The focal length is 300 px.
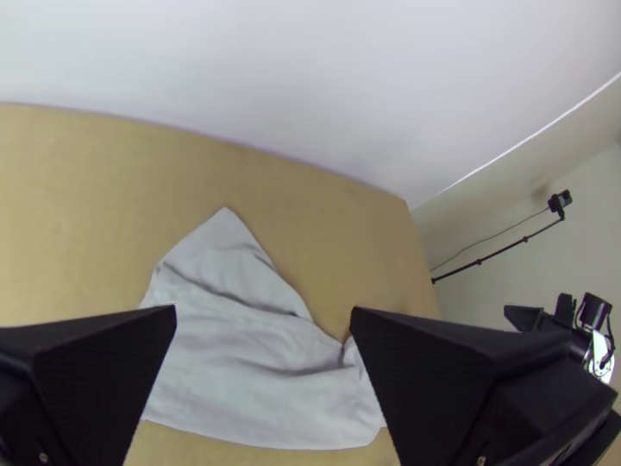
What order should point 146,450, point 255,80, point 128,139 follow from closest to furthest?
point 146,450
point 128,139
point 255,80

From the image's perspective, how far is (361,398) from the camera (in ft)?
1.55

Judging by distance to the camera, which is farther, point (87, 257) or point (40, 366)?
point (87, 257)

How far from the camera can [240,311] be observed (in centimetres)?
37.6

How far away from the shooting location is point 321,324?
482 millimetres

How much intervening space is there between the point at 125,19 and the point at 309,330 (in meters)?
0.50

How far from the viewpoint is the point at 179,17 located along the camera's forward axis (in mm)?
271

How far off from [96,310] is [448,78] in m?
0.68

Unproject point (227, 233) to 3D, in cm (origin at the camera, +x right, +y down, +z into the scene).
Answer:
(-12.1, 0.1, 42.4)

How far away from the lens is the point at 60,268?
246 mm

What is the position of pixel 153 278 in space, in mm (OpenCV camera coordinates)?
(-189, 56, 323)

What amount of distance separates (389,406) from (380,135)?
641 millimetres

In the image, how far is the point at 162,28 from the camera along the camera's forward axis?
0.28m

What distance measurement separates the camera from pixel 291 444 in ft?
1.15

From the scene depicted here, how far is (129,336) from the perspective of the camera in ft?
0.21

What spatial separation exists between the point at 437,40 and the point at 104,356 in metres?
0.55

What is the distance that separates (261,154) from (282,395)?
426 millimetres

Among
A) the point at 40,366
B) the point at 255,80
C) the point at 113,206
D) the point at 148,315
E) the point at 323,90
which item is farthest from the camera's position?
the point at 323,90

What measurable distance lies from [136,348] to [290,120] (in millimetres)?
518

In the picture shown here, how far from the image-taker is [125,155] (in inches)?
14.07

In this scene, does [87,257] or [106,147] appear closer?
[87,257]

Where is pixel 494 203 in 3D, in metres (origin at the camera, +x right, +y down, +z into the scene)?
(0.933, -0.148, 1.285)

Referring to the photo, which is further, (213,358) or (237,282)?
(237,282)
